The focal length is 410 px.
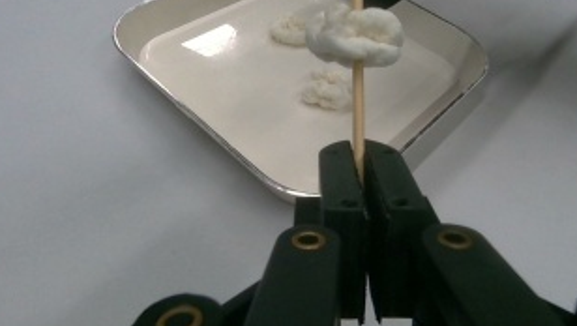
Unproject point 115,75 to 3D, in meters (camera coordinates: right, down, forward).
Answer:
(-0.085, -0.043, 0.204)

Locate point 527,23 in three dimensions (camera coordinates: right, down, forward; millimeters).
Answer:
(164, -96, 266)

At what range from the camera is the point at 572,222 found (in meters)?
0.170

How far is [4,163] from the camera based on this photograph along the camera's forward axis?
169mm

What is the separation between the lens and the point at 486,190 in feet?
0.583

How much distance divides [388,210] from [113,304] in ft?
0.351

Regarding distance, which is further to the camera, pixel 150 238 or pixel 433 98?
pixel 433 98

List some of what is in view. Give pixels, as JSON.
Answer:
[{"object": "stick", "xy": [356, 105]}]

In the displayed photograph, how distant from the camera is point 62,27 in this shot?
0.224 metres

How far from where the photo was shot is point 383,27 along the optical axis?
0.109m

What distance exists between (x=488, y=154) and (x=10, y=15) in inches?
10.26

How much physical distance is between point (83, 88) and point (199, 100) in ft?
0.180

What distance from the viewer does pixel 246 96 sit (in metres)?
0.199

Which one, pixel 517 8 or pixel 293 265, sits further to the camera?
pixel 517 8

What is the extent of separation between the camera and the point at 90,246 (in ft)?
0.492

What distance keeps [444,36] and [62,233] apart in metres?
0.210

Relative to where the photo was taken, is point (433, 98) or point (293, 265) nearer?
point (293, 265)

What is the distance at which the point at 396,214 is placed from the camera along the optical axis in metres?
0.072
